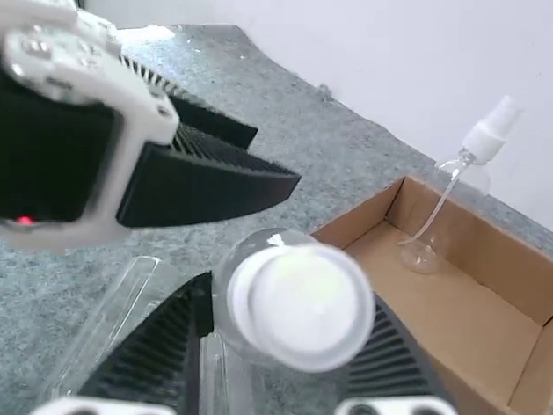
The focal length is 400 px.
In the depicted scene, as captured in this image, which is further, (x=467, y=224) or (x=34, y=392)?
(x=467, y=224)

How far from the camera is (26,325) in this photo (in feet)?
0.75

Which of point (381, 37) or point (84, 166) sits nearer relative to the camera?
point (84, 166)

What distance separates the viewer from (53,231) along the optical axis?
0.09m

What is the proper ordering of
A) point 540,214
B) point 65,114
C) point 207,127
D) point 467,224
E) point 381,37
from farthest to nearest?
1. point 381,37
2. point 540,214
3. point 467,224
4. point 207,127
5. point 65,114

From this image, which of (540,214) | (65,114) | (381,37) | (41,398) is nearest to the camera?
(65,114)

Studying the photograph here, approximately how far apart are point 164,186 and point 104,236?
2.0 centimetres

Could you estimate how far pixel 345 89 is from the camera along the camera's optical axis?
569 millimetres

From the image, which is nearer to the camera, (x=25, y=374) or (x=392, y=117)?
(x=25, y=374)

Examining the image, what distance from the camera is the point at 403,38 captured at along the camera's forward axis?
486mm

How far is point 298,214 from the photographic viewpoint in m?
0.36

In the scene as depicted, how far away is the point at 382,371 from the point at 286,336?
0.02 meters

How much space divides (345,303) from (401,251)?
26.0cm

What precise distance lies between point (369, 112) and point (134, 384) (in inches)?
20.61

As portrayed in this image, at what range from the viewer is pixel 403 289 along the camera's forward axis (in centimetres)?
30.3

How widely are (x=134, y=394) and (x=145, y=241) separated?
0.23 metres

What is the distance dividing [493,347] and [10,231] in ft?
0.99

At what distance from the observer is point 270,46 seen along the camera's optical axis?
650mm

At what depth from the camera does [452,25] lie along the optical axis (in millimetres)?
440

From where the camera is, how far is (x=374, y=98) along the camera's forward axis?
539 mm

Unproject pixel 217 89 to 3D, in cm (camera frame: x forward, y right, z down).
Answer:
(52.4, -7.7, -15.6)

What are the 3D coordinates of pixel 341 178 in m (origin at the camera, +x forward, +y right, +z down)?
(0.419, 0.069, -0.030)

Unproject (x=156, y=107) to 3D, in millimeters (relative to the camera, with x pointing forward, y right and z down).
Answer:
(84, -25, -21)
